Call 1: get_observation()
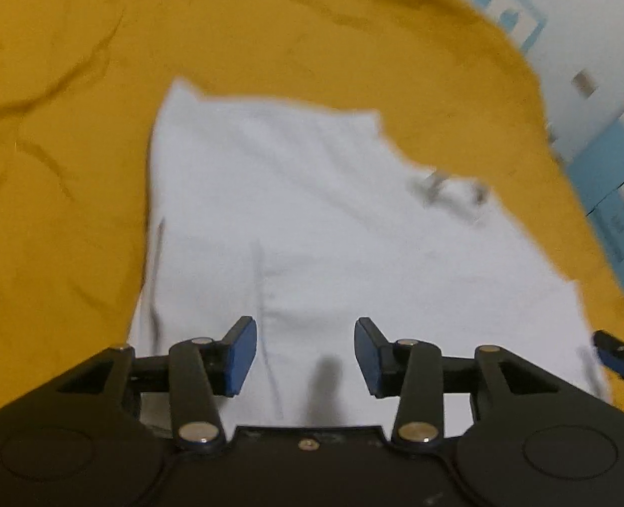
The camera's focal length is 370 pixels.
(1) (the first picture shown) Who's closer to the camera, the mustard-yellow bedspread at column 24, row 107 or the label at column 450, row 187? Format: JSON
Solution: {"value": "mustard-yellow bedspread"}
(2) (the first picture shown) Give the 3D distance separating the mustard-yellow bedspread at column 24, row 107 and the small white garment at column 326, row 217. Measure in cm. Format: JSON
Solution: {"value_cm": 20.4}
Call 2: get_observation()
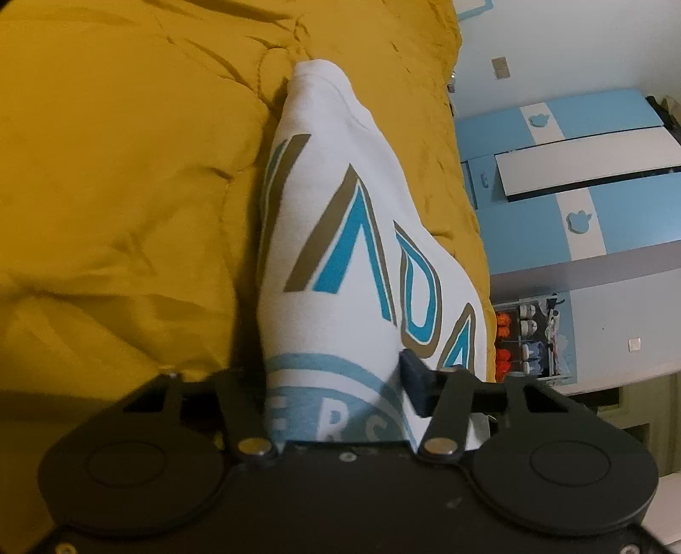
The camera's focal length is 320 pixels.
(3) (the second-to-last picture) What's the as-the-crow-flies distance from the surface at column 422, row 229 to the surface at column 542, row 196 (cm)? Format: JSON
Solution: {"value_cm": 46.1}
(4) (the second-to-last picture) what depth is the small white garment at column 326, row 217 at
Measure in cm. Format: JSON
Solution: {"value_cm": 22.9}
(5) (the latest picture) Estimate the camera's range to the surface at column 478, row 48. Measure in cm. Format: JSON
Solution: {"value_cm": 138.2}
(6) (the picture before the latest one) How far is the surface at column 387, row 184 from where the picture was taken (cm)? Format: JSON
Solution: {"value_cm": 28.8}
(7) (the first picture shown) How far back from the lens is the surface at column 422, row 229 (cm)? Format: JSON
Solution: {"value_cm": 28.3}
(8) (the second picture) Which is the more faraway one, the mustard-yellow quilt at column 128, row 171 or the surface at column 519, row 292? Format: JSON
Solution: {"value": "surface at column 519, row 292"}
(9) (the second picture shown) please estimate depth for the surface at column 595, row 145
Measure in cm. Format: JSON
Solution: {"value_cm": 135.5}
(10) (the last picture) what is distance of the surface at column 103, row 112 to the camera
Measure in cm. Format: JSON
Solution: {"value_cm": 7.0}
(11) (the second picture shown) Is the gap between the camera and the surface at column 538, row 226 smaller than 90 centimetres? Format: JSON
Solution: {"value": false}
